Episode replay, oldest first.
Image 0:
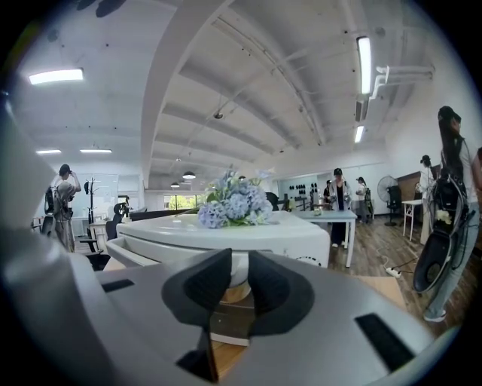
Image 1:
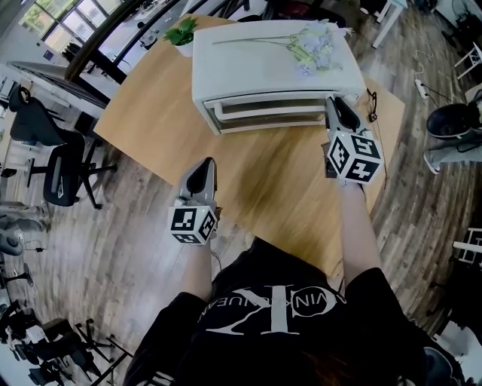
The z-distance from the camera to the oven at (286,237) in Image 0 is 0.12 meters.
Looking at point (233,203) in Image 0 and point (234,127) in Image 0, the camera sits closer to point (233,203) in Image 0.
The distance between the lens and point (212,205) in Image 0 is 0.16 meters.
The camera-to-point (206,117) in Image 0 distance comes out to 3.09 meters.
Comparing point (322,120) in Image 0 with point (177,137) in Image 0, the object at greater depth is point (177,137) in Image 0.
